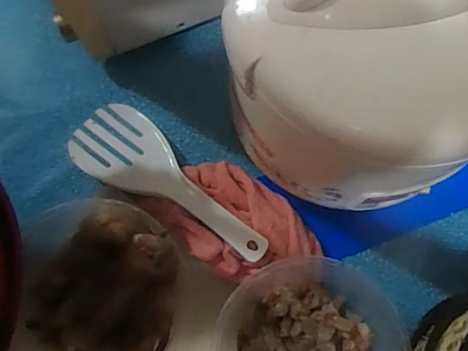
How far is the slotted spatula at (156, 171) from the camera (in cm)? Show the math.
Edges: (70, 136), (269, 244)
True size ≈ 24.6 cm
Apparent size = sqrt((269 - 70)^2 + (244 - 136)^2) = 226 px
Focal length ≈ 480 px
Distance from the camera = focal length * true size / apparent size = 480 * 24.6 / 226 = 52.2 cm
